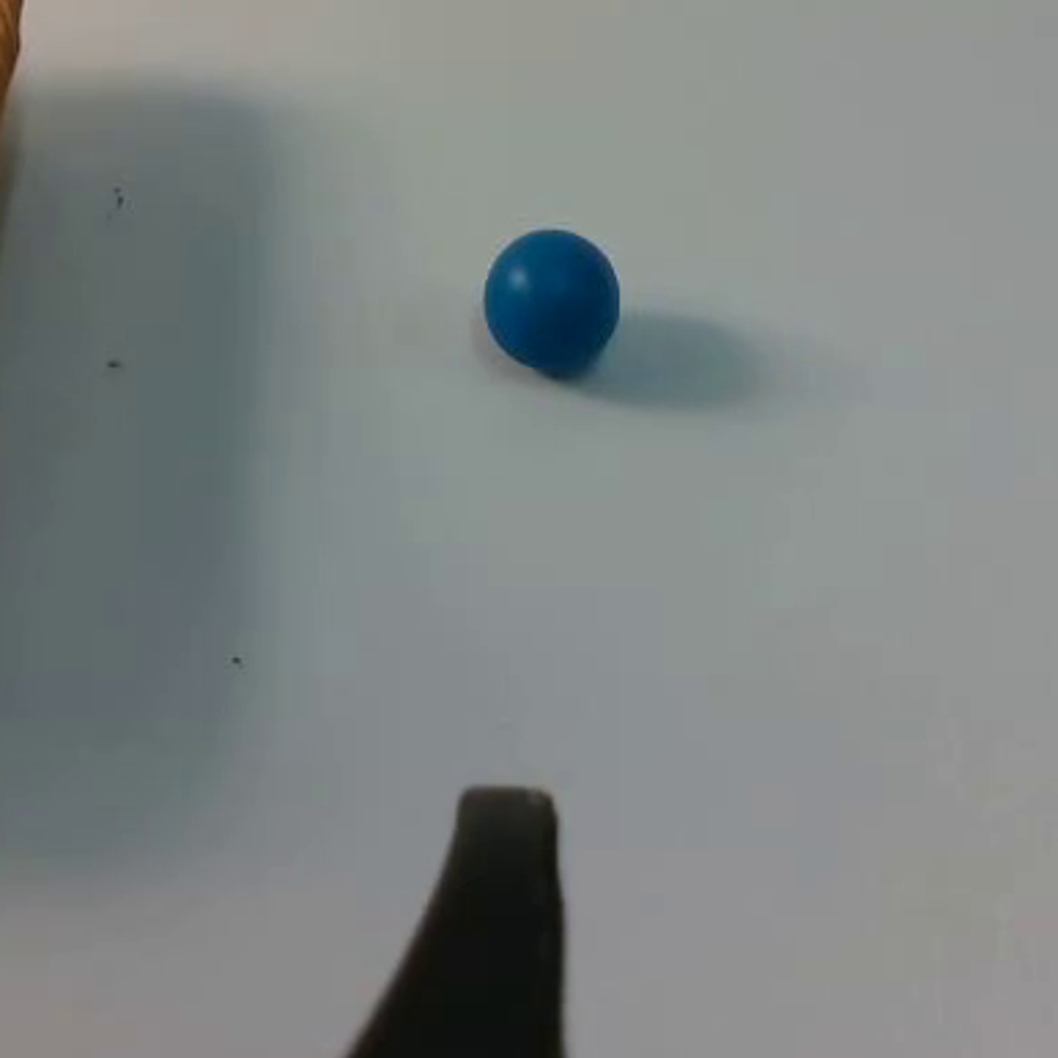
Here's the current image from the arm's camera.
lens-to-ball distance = 0.502 m
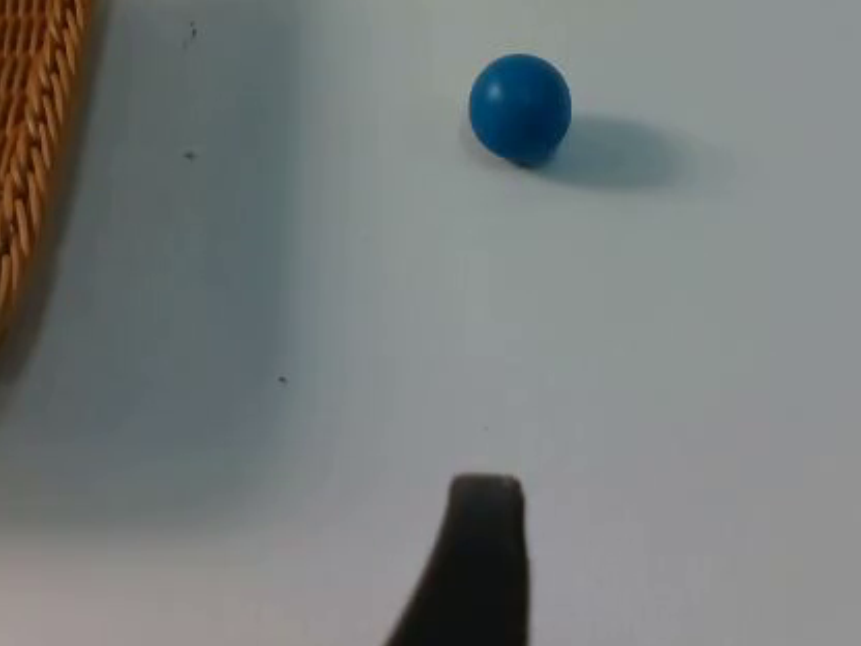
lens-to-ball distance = 0.503 m
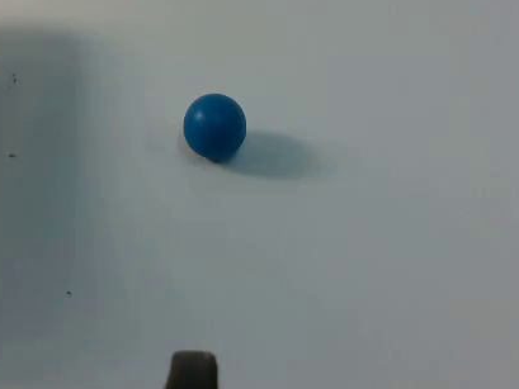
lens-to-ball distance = 0.503 m
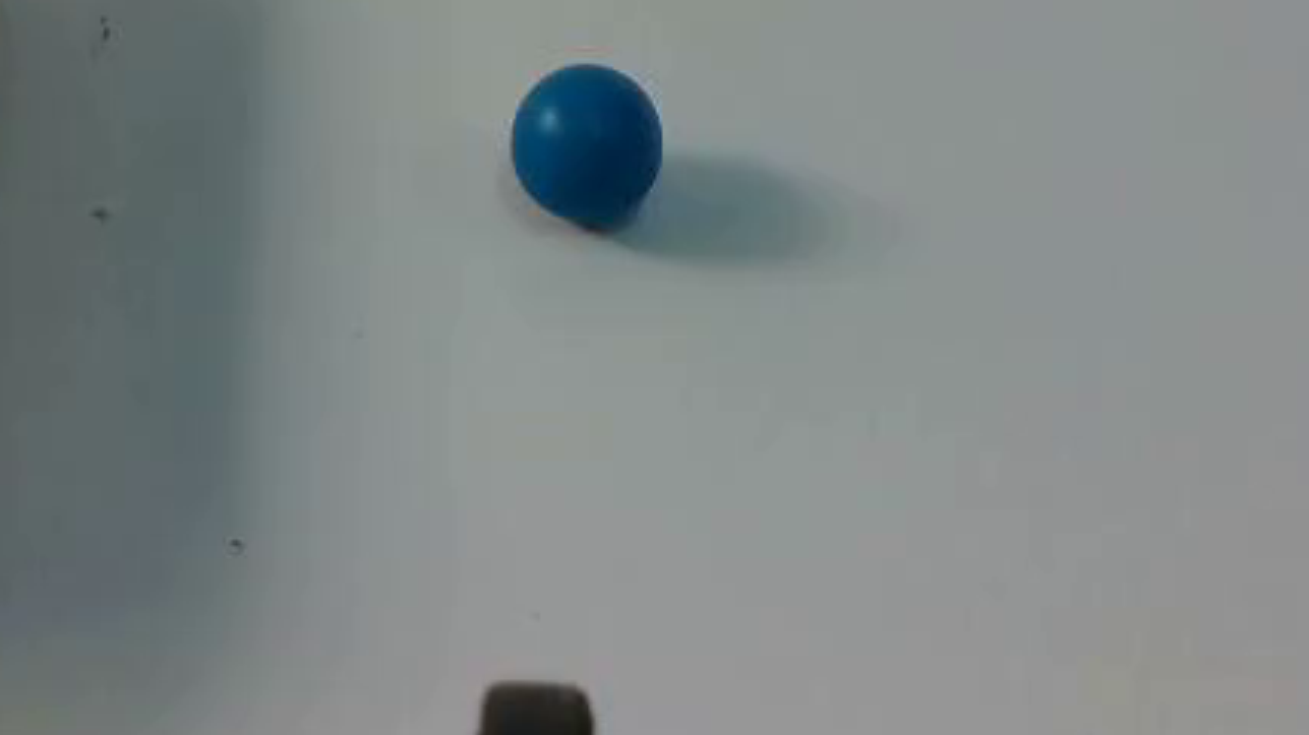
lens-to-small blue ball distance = 0.503 m
